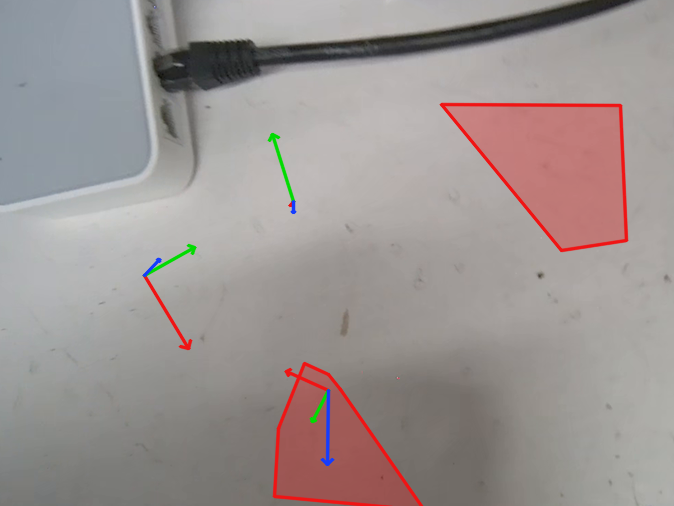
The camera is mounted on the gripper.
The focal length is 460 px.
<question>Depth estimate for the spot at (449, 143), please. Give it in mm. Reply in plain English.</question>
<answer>Approximately 166mm.</answer>
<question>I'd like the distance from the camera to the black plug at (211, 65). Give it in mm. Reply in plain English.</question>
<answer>Depth: 170mm.</answer>
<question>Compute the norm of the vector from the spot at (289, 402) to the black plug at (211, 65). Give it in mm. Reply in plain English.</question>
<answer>Just about 112mm.</answer>
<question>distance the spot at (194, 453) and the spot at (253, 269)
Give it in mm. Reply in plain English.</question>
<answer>Straight line: 61mm.</answer>
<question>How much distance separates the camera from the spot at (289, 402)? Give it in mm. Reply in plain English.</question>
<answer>I'd say 157mm.</answer>
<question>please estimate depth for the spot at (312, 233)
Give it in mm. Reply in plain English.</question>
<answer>Roughly 170mm.</answer>
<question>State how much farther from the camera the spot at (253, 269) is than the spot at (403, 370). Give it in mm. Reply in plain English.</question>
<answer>It's 24mm deeper.</answer>
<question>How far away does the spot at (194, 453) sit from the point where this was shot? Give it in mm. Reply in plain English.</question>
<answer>The depth is 161mm.</answer>
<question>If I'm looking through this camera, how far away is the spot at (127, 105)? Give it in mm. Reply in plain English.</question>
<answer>It's 169mm away.</answer>
